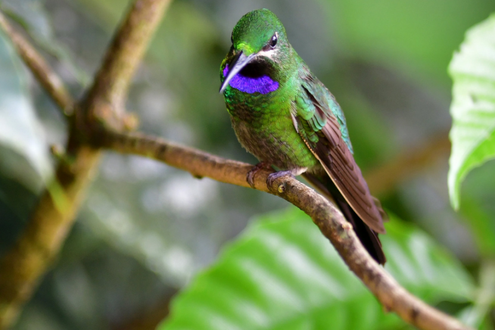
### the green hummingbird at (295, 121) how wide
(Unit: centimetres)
3.2

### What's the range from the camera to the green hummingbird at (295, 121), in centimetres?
26.1

